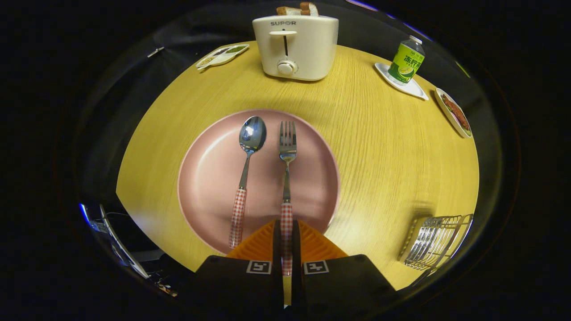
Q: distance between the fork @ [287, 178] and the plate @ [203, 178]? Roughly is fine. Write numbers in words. Twelve centimetres.
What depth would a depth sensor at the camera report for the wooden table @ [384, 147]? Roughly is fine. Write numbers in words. Nineteen centimetres.
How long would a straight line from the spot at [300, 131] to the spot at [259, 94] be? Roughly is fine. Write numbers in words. Thirteen centimetres.
